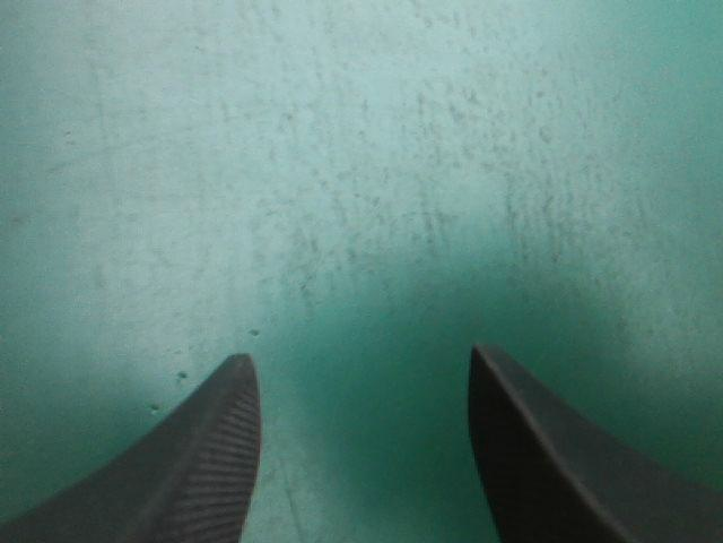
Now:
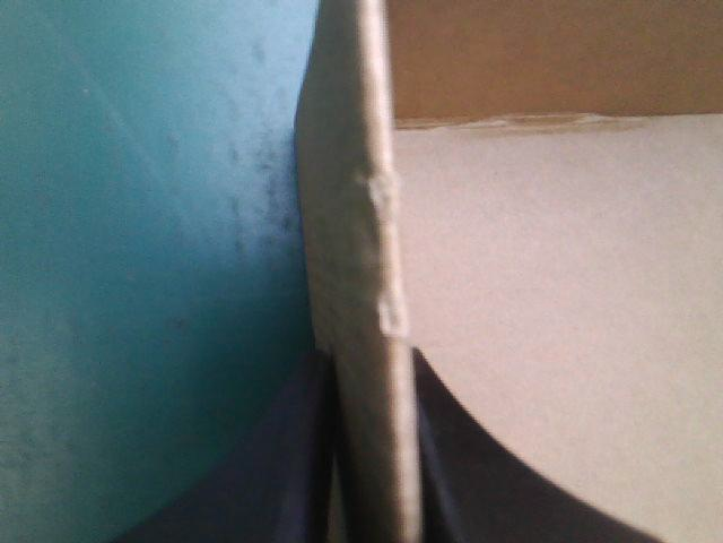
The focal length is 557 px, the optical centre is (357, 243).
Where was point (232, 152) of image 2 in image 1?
[338, 51]
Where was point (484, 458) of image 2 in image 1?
on the gripper
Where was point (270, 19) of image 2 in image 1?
out of view
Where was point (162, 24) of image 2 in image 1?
out of view
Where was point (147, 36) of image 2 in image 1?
out of view
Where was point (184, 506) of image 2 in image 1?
on the gripper
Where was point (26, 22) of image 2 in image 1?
out of view
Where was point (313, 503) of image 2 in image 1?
on the gripper
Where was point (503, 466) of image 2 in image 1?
on the gripper
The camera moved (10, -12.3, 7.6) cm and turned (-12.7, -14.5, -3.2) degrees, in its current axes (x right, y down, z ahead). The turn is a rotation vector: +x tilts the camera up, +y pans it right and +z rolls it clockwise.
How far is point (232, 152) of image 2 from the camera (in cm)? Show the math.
Same point in image 1: (338, 51)
Lens distortion: small
Without the rotation = (338, 51) rotated by (12.7, 14.5, 3.2) degrees = (504, -107)
Parallax in x = 504 - 232 = 272 px
Pixels from centre = 504 - 357 = 147 px
Depth = (focal length * move right - pixels from centre * move ahead) / parallax = (557 * 10 - 147 * 7.6) / 272 = (5570 - 1117.2) / 272 = 4452.8 / 272 = 16.4 cm
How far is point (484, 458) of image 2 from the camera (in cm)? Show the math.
Same point in image 1: it moves with the camera, so can't triangulate
Depth by eye ~ 7.6 cm
